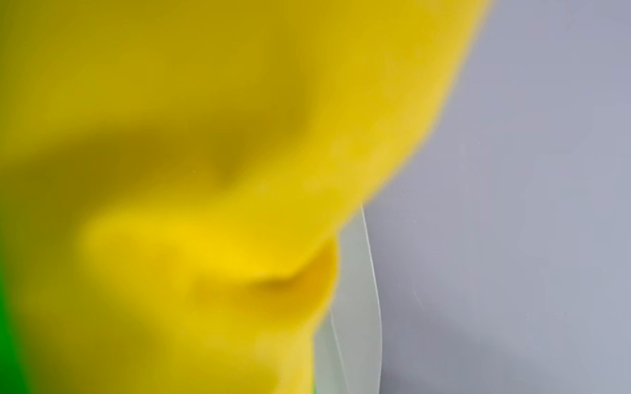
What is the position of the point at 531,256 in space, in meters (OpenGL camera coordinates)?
(0.302, -0.082, -0.743)

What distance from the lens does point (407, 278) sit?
0.796 m

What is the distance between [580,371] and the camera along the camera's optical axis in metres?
0.768

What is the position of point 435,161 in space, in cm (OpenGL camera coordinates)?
(16.9, 4.8, -74.3)

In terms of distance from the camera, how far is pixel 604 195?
703mm

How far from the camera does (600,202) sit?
2.315 feet

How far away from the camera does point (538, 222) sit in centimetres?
73.0

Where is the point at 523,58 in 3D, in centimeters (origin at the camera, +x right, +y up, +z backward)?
(26.6, 17.0, -68.6)

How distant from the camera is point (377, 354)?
49.6 cm

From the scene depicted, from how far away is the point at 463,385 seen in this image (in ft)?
2.684

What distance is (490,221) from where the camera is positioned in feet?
2.443

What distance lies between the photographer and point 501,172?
72.5 centimetres
